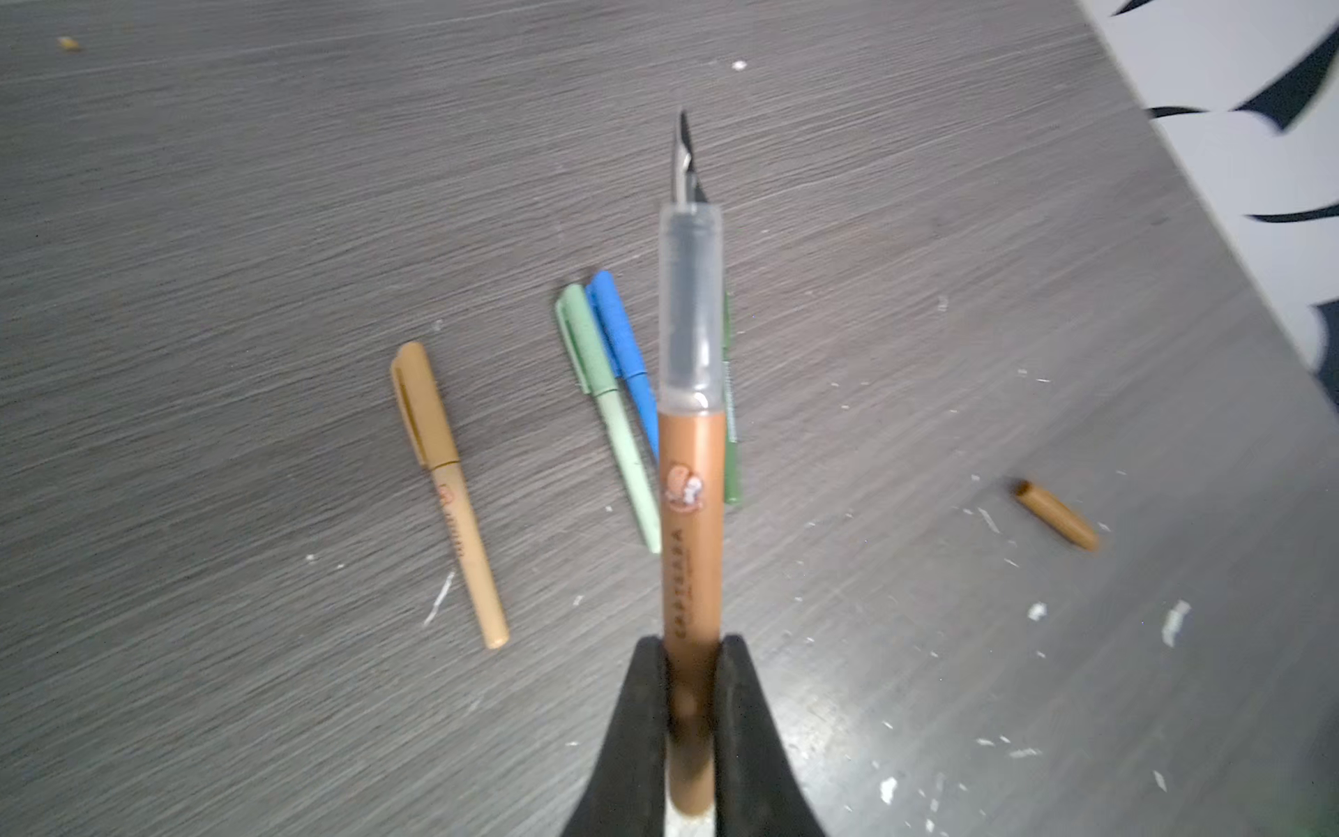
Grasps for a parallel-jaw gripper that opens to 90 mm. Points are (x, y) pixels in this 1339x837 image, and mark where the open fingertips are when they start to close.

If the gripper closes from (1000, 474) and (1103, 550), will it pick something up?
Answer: Yes

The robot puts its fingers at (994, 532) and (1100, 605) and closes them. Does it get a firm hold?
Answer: No

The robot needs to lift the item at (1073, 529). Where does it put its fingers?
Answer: [[1043, 541], [1058, 491]]

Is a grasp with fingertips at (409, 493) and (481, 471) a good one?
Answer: Yes

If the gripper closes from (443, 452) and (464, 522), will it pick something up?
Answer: No

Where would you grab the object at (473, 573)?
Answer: [[416, 506], [492, 475]]

